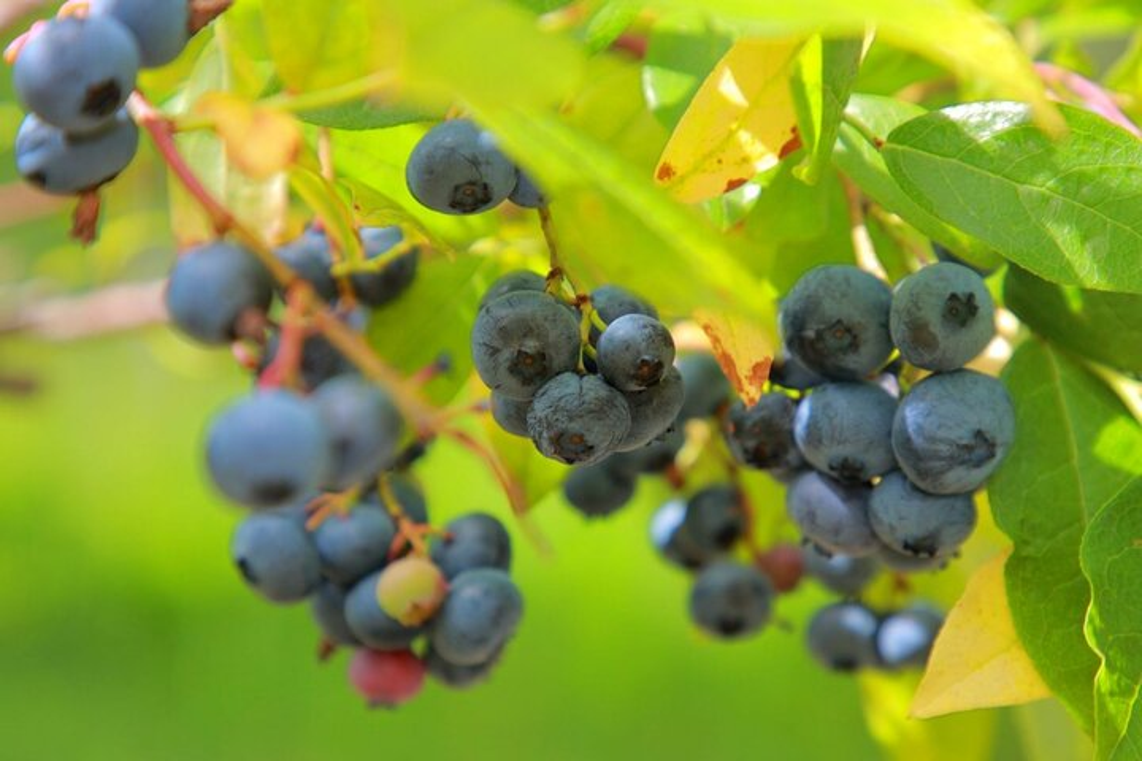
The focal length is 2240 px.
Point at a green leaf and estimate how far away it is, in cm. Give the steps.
Position in the image: (879, 178)
Opposite edges: (847, 110), (979, 265)
Span in the image = √((979 - 847)² + (265 - 110)²) = 204 px
Physical span ≈ 2.6 cm
Distance = focal length × physical span / span in the image = 2240 × 2.6 / 204 = 28.5 cm
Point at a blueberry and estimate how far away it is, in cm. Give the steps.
Position in the image: (76, 72)
Opposite edges: (21, 102), (134, 42)
Span in the image = √((134 - 21)² + (102 - 42)²) = 128 px
Physical span ≈ 1.4 cm
Distance = focal length × physical span / span in the image = 2240 × 1.4 / 128 = 24.5 cm
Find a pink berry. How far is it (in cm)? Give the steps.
Position in the image: (386, 676)
Opposite edges: (349, 673), (424, 679)
Span in the image = √((424 - 349)² + (679 - 673)²) = 75 px
Physical span ≈ 1.1 cm
Distance = focal length × physical span / span in the image = 2240 × 1.1 / 75 = 32.9 cm
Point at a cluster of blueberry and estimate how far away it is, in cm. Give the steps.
Position in the image: (873, 428)
Opposite edges: (873, 552), (904, 279)
Span in the image = √((904 - 873)² + (552 - 279)²) = 275 px
Physical span ≈ 3.5 cm
Distance = focal length × physical span / span in the image = 2240 × 3.5 / 275 = 28.5 cm
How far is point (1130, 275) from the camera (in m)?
0.27
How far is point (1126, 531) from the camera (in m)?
0.28
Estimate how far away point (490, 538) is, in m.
0.32
